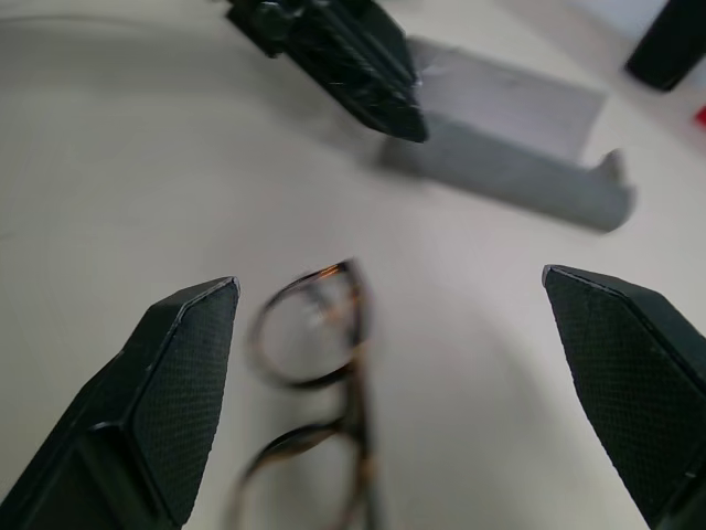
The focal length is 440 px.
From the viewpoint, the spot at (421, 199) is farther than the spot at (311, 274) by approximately five centimetres.
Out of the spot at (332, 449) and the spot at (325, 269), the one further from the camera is the spot at (325, 269).
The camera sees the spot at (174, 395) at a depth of seven centimetres.
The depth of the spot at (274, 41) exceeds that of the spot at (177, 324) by eleven centimetres.
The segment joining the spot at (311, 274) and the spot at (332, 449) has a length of eight centimetres.
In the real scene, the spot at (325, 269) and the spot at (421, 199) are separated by eight centimetres, point to point.
